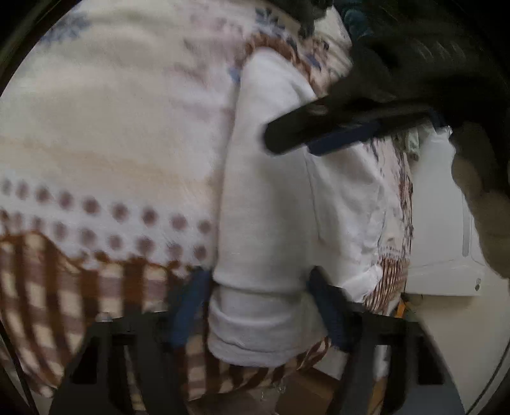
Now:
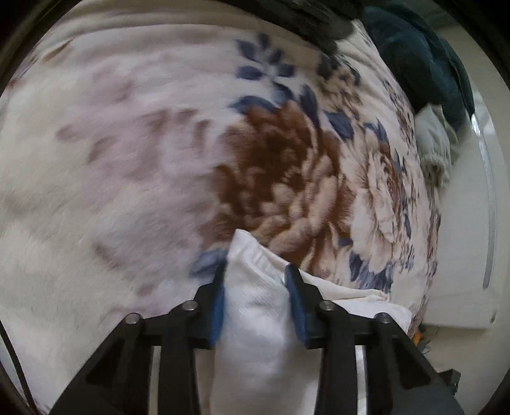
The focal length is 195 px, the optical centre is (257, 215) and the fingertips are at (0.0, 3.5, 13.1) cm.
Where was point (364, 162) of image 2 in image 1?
[328, 84]
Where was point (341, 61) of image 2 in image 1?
[315, 32]
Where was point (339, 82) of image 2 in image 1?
[312, 42]
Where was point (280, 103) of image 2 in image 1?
[276, 37]
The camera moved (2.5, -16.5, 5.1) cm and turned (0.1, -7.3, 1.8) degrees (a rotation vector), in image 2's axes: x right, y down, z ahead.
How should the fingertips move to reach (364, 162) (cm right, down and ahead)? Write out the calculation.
Match in image 1: (328, 84)
Lens distortion: too large to triangulate
Estimated depth ≈ 19.1 cm
Right of the camera ≈ 12.0 cm
Down from the camera ≈ -6.0 cm
Offset = (right, down, depth) − fingertips = (12.0, -6.0, 19.1) − (0.0, 3.5, 13.1) = (12.0, -9.5, 6.0) cm
If I closed now, would that point be between the fingertips? no
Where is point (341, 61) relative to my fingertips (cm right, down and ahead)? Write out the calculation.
Match in image 1: (315, 32)
Lens distortion: too large to triangulate
Estimated depth ≈ 18.0 cm
Right of the camera ≈ 11.1 cm
Down from the camera ≈ -20.5 cm
Offset = (right, down, depth) − fingertips = (11.1, -20.5, 18.0) − (0.0, 3.5, 13.1) = (11.1, -24.0, 4.9) cm
If I closed now, would that point be between the fingertips? no
